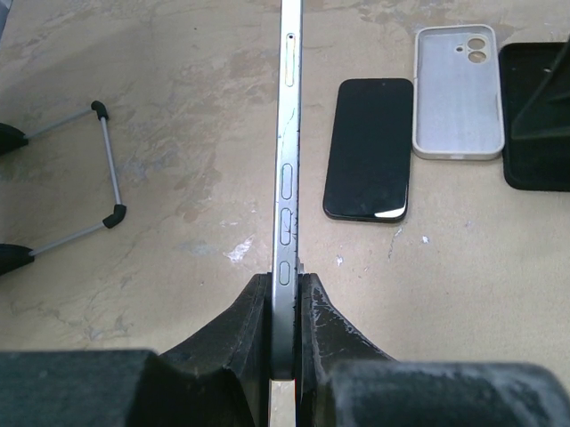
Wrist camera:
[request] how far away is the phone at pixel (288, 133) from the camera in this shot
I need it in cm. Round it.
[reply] 12
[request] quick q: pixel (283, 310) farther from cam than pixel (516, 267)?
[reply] No
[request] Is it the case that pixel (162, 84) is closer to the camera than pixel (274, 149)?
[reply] No
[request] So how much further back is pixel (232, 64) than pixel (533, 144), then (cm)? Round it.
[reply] 12
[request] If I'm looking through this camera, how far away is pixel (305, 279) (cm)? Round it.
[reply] 13
